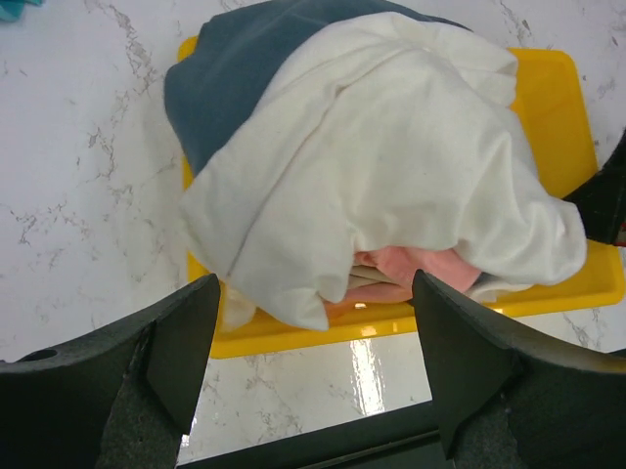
Question: Seen from the camera, which is farther off, the spot at (190, 27) or the spot at (526, 362)?
Answer: The spot at (190, 27)

Question: Find the depth of the spot at (92, 250). Use cm.
Answer: 31.3 cm

Question: Looking at this photo, is the spot at (596, 22) farther from the camera than the spot at (65, 314)? Return a boolean.
Answer: True

Question: Estimate how far the spot at (190, 27) lies from the spot at (596, 22) in the physical scene. Use cm.
Answer: 48.9 cm

Question: camera to the spot at (118, 155) distance pls
Use cm.
Answer: 33.1 cm

